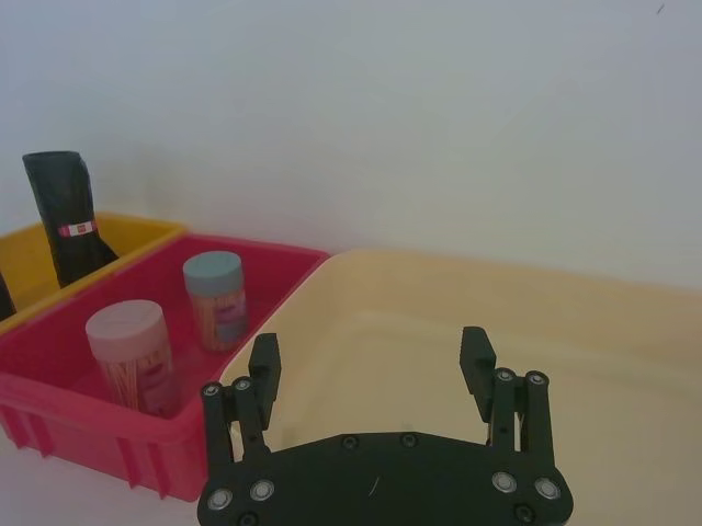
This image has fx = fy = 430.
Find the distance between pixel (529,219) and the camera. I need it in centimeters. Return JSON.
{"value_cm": 36.4}
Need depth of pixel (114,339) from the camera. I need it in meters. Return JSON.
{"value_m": 0.277}
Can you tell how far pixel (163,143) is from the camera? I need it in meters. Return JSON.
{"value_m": 0.465}
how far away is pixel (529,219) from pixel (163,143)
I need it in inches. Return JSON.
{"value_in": 15.0}
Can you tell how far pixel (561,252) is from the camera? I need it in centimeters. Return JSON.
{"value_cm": 36.2}
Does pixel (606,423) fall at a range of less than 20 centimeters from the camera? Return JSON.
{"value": false}
